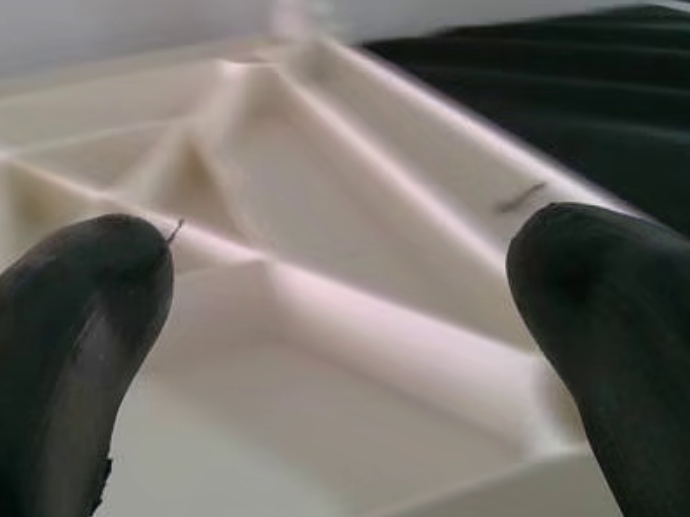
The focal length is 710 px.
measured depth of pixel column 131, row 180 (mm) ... 340
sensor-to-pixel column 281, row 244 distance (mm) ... 286
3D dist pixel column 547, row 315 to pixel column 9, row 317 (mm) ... 65
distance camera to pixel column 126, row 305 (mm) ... 83
